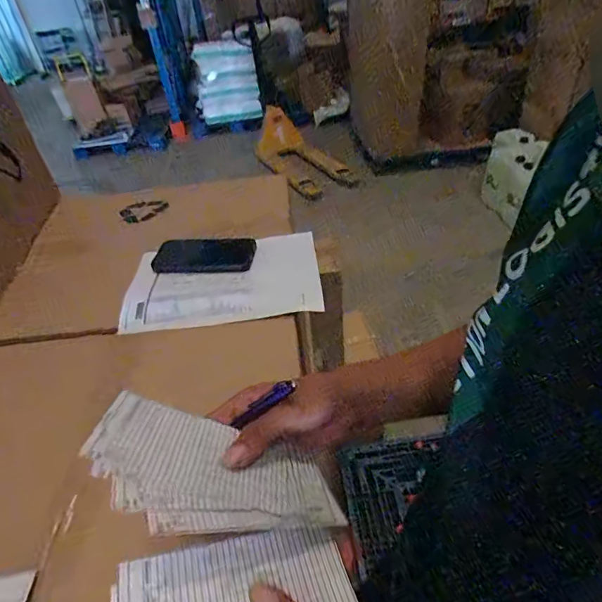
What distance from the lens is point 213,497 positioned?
287 mm

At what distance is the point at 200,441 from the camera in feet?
1.087

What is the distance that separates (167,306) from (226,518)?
0.398 meters

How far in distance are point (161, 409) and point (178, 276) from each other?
36.7cm

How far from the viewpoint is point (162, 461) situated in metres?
0.299

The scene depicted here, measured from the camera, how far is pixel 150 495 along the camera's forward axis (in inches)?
10.53

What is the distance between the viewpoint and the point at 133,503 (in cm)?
26.0

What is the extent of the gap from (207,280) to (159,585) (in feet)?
1.518

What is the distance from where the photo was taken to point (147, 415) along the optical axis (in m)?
0.332

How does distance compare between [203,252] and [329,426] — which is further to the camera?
[203,252]

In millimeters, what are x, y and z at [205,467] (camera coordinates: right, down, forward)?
(-70, 121, 309)

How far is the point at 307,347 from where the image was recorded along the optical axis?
61.4 cm

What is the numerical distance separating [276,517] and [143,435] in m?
0.114

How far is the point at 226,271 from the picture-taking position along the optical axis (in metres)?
0.687

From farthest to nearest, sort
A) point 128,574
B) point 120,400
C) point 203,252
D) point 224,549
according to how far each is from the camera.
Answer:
point 203,252 > point 120,400 > point 224,549 > point 128,574

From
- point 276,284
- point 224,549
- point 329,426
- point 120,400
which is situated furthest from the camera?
point 276,284

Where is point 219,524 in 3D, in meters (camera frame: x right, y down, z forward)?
(-0.052, 0.143, 0.271)

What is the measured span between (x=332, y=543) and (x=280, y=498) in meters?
0.051

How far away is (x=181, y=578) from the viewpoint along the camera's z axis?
270 mm

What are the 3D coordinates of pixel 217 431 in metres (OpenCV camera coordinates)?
(-0.069, 0.107, 0.349)

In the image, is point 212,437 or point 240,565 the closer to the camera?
point 240,565

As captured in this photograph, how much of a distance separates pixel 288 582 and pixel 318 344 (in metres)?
0.356

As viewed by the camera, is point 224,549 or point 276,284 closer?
point 224,549
